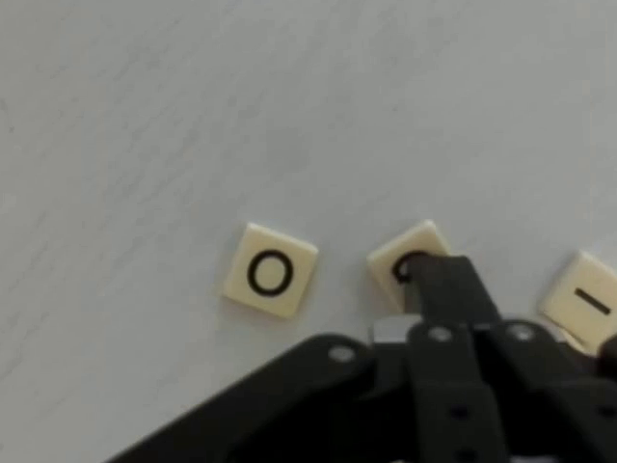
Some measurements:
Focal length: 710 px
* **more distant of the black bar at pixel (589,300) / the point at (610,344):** The black bar at pixel (589,300)
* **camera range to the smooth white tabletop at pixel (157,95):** 17 cm
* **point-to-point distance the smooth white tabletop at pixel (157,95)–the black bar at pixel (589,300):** 12 cm
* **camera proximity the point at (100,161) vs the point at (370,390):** The point at (370,390)
